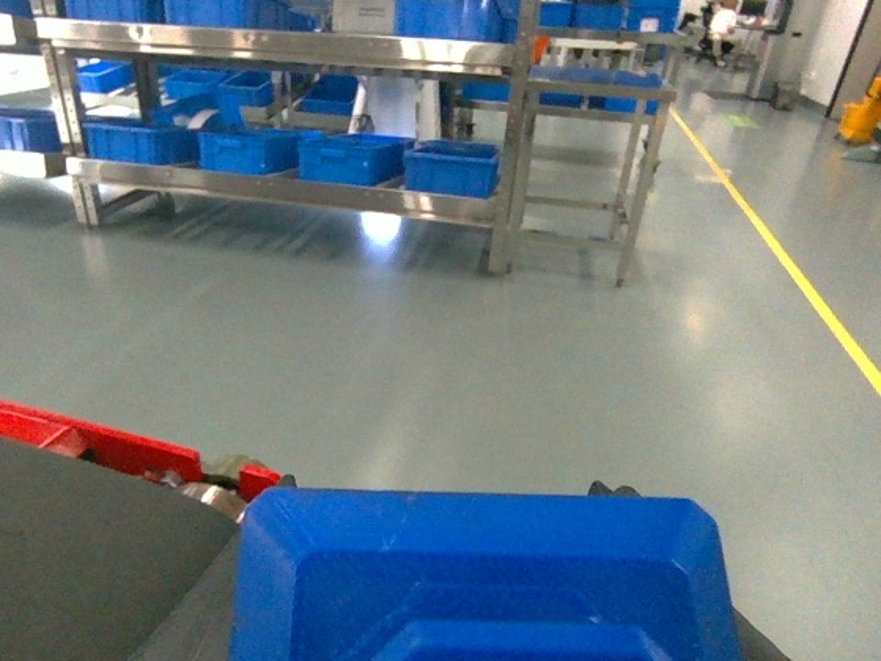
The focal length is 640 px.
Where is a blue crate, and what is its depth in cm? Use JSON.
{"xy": [428, 13], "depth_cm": 224.6}
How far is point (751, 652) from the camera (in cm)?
6.6
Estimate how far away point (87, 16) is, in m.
2.538
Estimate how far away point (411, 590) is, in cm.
6.1
